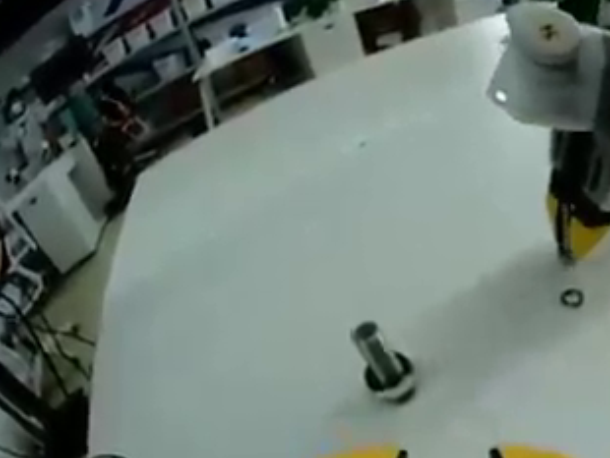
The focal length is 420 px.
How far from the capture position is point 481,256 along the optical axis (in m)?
0.351

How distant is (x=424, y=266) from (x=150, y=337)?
1.122 ft

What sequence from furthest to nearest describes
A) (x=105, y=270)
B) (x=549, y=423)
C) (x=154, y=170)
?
(x=105, y=270) > (x=154, y=170) > (x=549, y=423)

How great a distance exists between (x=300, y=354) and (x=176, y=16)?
513.8cm

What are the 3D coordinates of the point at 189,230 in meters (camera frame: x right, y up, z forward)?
(-0.191, 0.000, 0.665)

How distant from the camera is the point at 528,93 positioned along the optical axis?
7.92 inches

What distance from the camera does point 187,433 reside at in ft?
1.119

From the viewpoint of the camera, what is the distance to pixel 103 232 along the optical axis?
3584mm

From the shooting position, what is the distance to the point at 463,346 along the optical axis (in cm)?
28.6

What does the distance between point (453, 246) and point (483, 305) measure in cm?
8.2

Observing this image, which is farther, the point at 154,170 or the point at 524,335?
the point at 154,170

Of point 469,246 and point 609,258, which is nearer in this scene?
point 609,258

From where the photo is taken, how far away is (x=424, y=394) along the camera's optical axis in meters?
0.272

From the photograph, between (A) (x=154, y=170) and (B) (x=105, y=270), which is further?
(B) (x=105, y=270)

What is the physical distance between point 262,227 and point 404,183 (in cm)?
19.7

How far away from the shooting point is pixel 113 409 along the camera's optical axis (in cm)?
41.4

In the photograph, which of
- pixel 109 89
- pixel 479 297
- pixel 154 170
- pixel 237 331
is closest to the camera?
pixel 479 297

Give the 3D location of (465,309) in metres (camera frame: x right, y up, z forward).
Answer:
(0.128, -0.065, 0.313)

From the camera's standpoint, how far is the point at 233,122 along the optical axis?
3.645ft

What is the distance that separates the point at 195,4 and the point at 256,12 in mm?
771

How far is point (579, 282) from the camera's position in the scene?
27.8 cm

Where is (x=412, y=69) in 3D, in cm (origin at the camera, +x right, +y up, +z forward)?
(22.9, 37.6, 90.2)

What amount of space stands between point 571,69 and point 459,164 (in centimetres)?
31.5
